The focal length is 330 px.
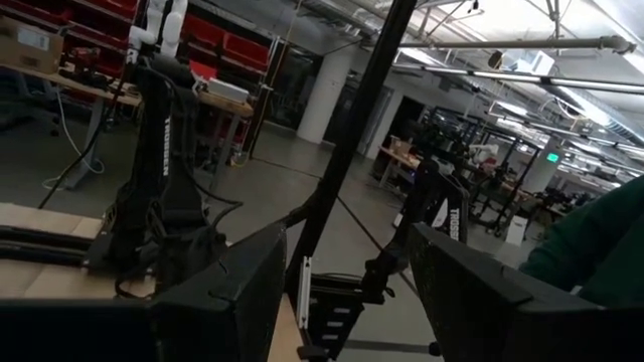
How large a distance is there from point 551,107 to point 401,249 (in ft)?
18.275

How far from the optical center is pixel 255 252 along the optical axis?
81 mm

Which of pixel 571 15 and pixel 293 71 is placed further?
pixel 293 71

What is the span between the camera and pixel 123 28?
11.796ft

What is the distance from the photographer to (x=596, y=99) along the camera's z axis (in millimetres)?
4639

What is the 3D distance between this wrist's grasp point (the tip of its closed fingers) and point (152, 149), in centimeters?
56.8

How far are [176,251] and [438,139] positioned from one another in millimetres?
4107

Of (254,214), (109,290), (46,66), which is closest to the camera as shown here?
(109,290)

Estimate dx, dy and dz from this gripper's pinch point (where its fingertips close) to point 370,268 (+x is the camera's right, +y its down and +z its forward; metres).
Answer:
(0.118, 0.214, 0.784)

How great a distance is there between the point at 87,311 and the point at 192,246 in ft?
1.404

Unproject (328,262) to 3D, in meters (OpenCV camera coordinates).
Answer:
(0.039, 0.694, 2.865)

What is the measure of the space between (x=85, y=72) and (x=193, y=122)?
248.4 cm

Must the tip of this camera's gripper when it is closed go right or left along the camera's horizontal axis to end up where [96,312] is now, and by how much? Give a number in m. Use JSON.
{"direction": "left", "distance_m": 0.035}

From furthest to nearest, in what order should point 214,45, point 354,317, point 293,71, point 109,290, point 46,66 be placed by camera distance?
point 293,71 → point 214,45 → point 46,66 → point 354,317 → point 109,290

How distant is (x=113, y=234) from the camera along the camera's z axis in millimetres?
633

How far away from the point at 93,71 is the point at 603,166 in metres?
6.560

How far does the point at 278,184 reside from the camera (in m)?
4.311

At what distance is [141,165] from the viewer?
0.586 metres

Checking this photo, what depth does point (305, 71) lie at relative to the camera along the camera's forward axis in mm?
5595

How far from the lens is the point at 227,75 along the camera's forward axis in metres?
3.777

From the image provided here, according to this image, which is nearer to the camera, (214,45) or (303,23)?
(214,45)

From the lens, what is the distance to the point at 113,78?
2.554 metres

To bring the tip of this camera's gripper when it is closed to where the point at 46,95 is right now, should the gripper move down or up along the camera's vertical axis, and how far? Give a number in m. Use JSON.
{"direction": "up", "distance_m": 0.885}

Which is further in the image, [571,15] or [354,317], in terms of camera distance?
[571,15]

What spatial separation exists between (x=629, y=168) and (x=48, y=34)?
6996 millimetres

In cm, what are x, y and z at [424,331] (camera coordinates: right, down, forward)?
(78.0, 115.1, 253.0)

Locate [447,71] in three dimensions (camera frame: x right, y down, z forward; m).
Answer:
(1.991, -1.814, 5.247)
